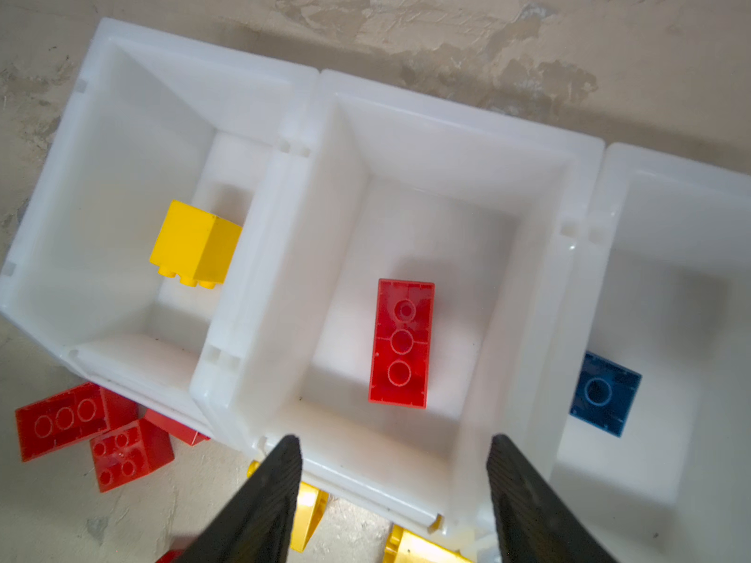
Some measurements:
(1) From the camera's viewpoint, would 'go left of the red lego located at [398, 380]' be a good hint for finding the blue lego located at [608, 384]?
[a] no [b] yes
Solution: a
(2) If the photo is trimmed a little at a time from the bottom, which of the yellow lego located at [198, 239] or the red lego located at [398, 380] gets cut off first?
[a] the red lego [b] the yellow lego
Solution: a
(3) Which way should the blue lego located at [608, 384] slide to reach the nearer side edge of the photo, right or left?
[a] right [b] left
Solution: a
(4) Which vertical edge of the picture, right or left, is furthest from the yellow lego located at [198, 239]?
[a] right [b] left
Solution: a
(5) If someone behind the camera can't find the yellow lego located at [198, 239], should I say check to the left or right of the red lego located at [398, 380]?
[a] left [b] right
Solution: a
